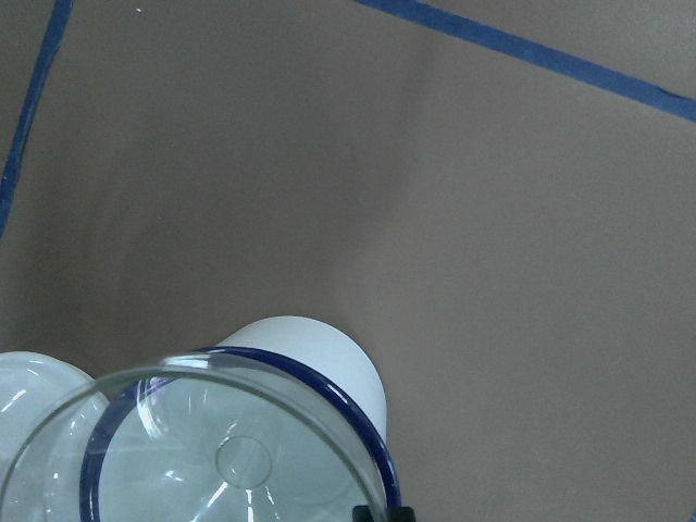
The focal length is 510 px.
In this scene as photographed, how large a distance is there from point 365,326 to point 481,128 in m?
0.11

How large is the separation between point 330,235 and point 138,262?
10.2 cm

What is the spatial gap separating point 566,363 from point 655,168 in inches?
4.07

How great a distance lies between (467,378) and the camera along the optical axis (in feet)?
0.84

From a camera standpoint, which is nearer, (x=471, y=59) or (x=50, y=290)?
(x=471, y=59)

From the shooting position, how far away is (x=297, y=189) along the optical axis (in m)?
0.26

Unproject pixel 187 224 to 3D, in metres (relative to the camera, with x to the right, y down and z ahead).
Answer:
(-0.083, -0.020, 0.262)

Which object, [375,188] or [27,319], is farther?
[27,319]

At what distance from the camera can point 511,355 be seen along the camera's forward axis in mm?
254

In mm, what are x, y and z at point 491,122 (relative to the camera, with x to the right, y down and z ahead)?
(69, -69, 245)

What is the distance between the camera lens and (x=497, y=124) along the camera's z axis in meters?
0.24

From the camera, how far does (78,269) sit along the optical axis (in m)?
0.27

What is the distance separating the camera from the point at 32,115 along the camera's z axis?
0.26m

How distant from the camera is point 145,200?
0.26 metres

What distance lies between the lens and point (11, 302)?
0.27 metres

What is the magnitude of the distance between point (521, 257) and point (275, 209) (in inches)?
4.92

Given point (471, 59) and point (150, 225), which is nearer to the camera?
point (471, 59)

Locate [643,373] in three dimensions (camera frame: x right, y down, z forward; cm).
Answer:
(14.5, 5.4, 24.9)

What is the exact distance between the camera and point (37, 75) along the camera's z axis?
0.26m

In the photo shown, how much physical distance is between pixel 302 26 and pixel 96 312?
0.601 ft

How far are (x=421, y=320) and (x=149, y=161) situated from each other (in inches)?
6.36
